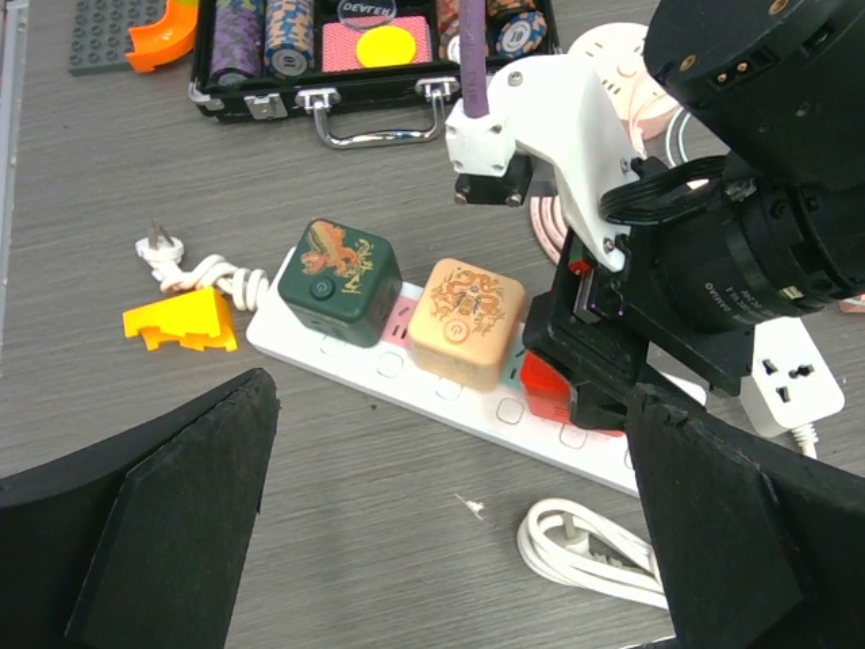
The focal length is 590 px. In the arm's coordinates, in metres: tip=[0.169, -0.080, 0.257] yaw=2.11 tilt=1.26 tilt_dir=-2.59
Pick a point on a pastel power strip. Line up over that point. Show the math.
Pastel power strip: pixel (377, 371)
Spot straight below the gripper: (469, 497)
Gap right in the image ≈ -0.059 m
Gap up in the image ≈ 0.077 m
Image right, in the arm's axes = (cos(yaw), sin(yaw)) = (cos(2.11), sin(2.11)) = (-0.513, 0.858)
Image up, in the arm's axes = (-sin(yaw), cos(yaw)) = (-0.858, -0.513)
Move = gap right * image right + gap up * image up = -0.059 * (-0.513, 0.858) + 0.077 * (-0.858, -0.513) = (-0.036, -0.090) m
Target = tip + move = (0.169, -0.080) + (-0.036, -0.090) = (0.133, -0.170) m
Distance to move = sqrt((-0.036)^2 + (-0.090)^2) = 0.097 m
Lined up to begin with (within 0.02 m)? 0.097 >= 0.02, so no
